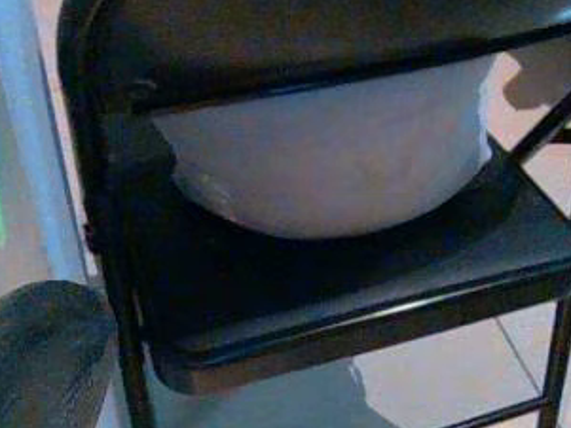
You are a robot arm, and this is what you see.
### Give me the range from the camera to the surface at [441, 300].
Approx. 60.9 cm

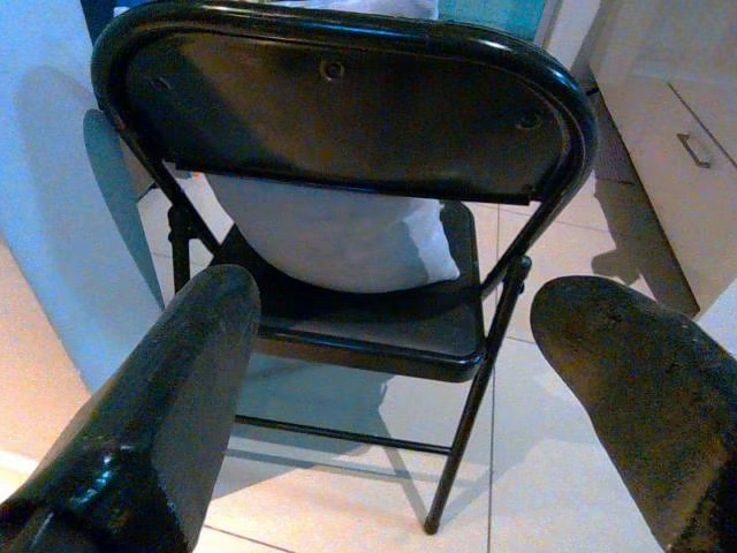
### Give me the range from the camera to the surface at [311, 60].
Approx. 32.9 cm

